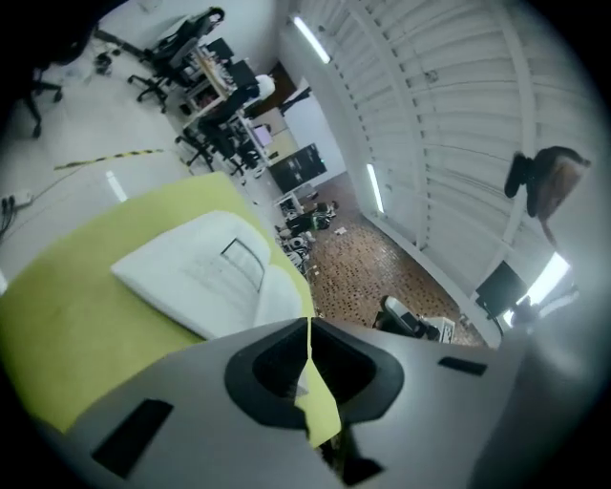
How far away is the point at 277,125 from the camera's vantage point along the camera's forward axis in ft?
13.962

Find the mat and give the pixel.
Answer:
(68, 325)

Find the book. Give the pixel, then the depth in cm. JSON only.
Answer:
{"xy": [200, 271], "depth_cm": 14.2}

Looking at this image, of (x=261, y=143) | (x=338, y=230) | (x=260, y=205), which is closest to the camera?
(x=261, y=143)

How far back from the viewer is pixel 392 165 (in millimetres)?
2476

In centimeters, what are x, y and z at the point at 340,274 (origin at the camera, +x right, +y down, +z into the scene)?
(72.7, 66.0, 322.4)

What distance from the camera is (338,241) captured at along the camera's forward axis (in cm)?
408.1

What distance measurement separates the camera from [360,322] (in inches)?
89.29

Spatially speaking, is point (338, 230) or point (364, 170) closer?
point (364, 170)

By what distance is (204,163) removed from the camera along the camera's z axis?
59.94 inches

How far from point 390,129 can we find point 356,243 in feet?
8.782

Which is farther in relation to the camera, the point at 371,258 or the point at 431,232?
the point at 371,258

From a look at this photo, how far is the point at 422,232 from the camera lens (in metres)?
2.474

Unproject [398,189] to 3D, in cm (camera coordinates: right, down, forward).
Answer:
(190.7, -119.6, 266.2)

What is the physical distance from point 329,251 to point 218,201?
3.715 meters

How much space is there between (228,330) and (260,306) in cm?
7.8

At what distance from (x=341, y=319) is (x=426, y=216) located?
2.516 meters

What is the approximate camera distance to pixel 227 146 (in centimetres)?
137.1

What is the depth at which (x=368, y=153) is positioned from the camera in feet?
9.723
